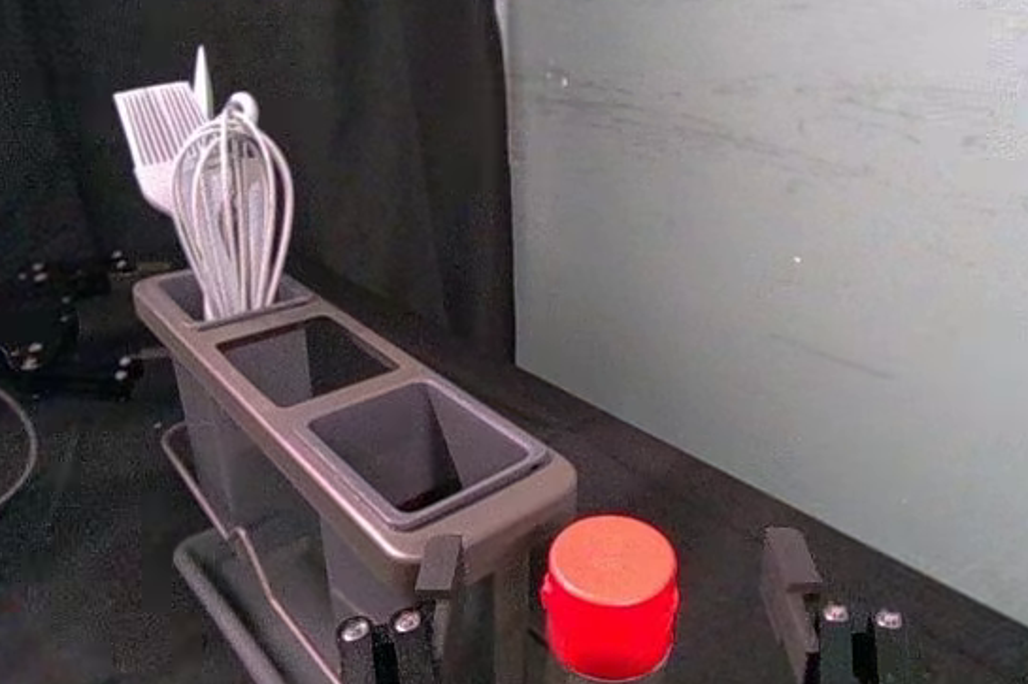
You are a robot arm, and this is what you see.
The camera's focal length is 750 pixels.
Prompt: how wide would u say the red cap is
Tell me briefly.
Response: The red cap: about 0.032 metres.

